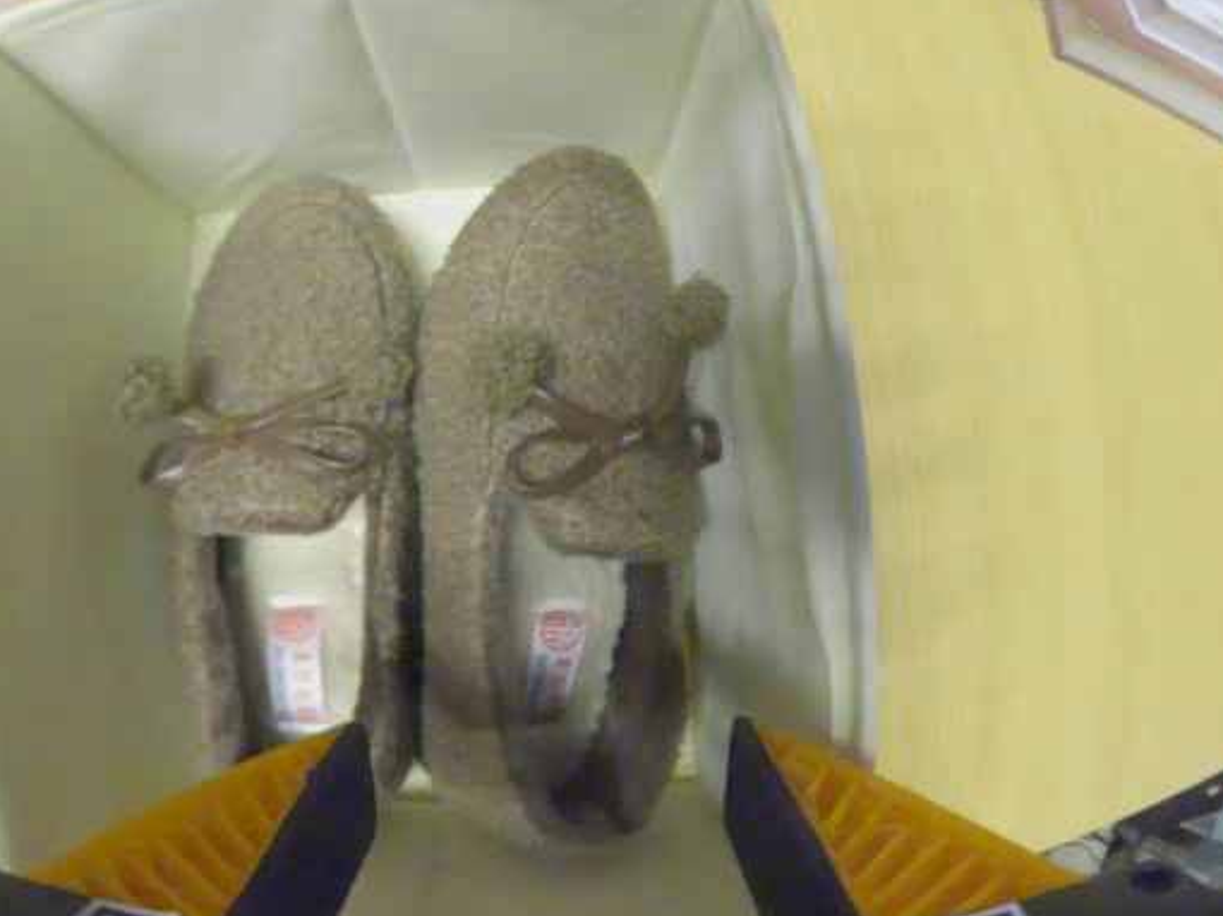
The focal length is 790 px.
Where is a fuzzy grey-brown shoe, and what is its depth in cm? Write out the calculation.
Location: (559, 324)
Edge pixels: (420, 488), (697, 502)
Size in the image = sqrt((697 - 420)^2 + (502 - 488)^2) = 277 px
Physical size: about 6.9 cm
Distance from the camera = focal length * physical size / size in the image = 790 * 6.9 / 277 = 19.7 cm
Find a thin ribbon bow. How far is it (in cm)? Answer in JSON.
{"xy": [293, 437], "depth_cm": 19.7}
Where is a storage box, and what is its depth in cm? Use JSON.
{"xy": [389, 61], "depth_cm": 19.1}
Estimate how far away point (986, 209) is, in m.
0.323
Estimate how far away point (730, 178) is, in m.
0.182
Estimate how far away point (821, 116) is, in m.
0.323
